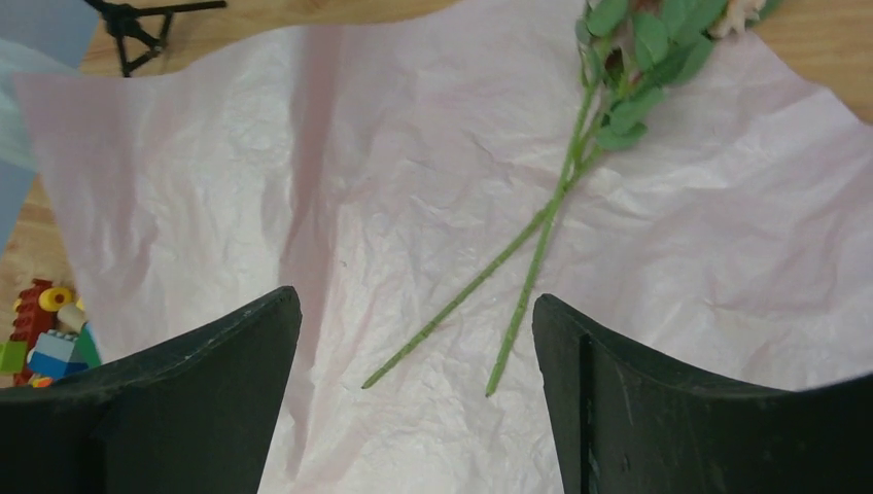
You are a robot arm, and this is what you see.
<question>Which vertical rule-of-thirds line is the green rose stem at pixel (577, 143) nearer to: left or right?</question>
<answer>right</answer>
<question>Which way, right or left, would I slide the gripper in a photo edit to move it toward the leaf at pixel (650, 30)?</question>
<answer>right</answer>
